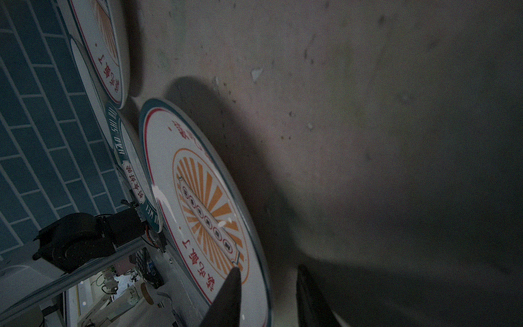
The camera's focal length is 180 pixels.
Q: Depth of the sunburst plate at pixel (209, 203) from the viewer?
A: 5.4 inches
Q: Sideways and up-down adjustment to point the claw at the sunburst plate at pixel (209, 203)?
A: 1.6 inches left; 0.2 inches up
